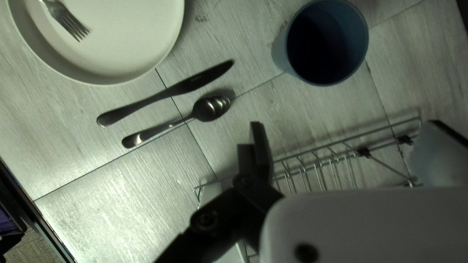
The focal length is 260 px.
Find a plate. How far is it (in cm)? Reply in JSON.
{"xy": [134, 25], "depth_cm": 40.3}
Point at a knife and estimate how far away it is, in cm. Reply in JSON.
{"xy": [189, 85], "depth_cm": 42.3}
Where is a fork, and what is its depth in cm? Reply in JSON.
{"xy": [61, 14], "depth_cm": 39.6}
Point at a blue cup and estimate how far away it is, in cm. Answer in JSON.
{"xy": [319, 47], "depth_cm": 38.4}
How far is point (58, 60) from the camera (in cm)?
40.3
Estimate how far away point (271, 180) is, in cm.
11.8
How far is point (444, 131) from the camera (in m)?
0.131
